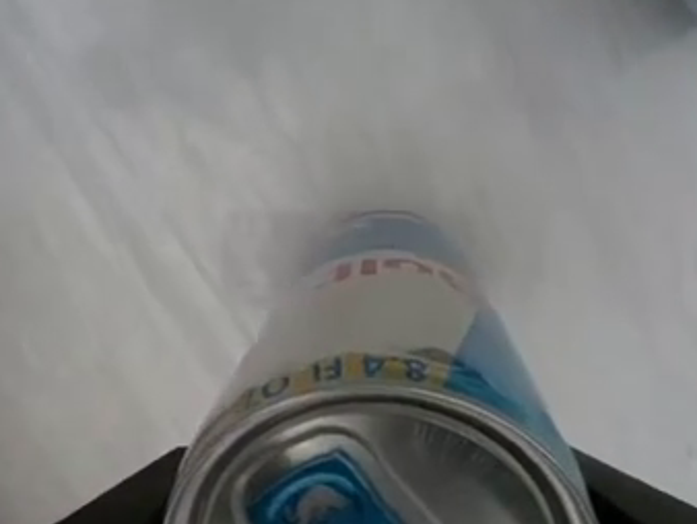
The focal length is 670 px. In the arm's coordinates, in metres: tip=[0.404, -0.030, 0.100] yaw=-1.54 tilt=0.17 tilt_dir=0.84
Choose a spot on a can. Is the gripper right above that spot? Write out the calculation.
Can: at (380, 520)
Where the gripper would land: (358, 473)
Offset right in the picture ≈ 0.003 m
Offset up in the picture ≈ 0.010 m (measured in the arm's xy plane; from this camera angle, the point appears below the landing spot)
Picture right, in the arm's axes = (cos(yaw), sin(yaw)) = (cos(-1.54), sin(-1.54)) = (0.031, -1.000)
Picture up, in the arm's axes = (-sin(yaw), cos(yaw)) = (1.000, 0.031)
Move = offset right × picture right + offset up × picture up = 0.003 × (0.031, -1.000) + 0.010 × (1.000, 0.031) = (0.010, -0.003) m
Target = tip + move = (0.404, -0.030) + (0.010, -0.003) = (0.414, -0.033) m
Length of the move = √(0.010² + (-0.003)²) = 0.010 m
Lined up (within 0.02 m)? 0.010 < 0.02, so yes
